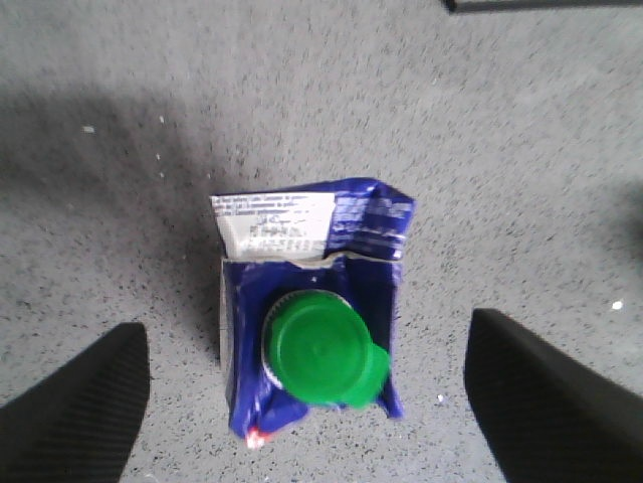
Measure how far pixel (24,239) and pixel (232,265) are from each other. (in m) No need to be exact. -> around 0.25 metres
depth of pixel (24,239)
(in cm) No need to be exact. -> around 33 centimetres
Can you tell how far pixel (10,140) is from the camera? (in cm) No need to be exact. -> around 35 centimetres
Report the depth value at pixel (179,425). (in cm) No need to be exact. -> around 32 centimetres
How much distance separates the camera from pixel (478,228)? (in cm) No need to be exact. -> around 39 centimetres
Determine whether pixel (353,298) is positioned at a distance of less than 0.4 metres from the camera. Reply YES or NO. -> YES
